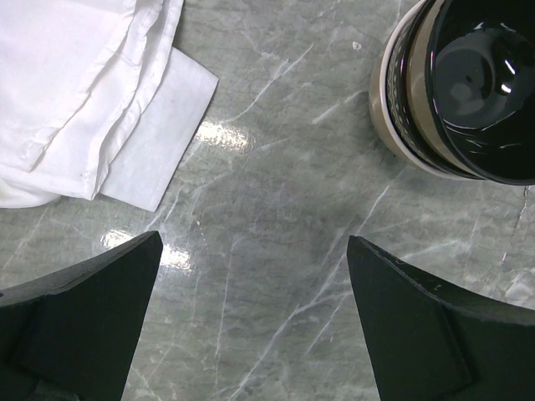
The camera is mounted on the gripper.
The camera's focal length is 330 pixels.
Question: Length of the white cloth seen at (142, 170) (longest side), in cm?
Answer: 10.7

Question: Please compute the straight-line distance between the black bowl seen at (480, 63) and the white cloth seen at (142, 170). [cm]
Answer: 22.1

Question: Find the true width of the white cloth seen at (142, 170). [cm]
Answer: 3.5

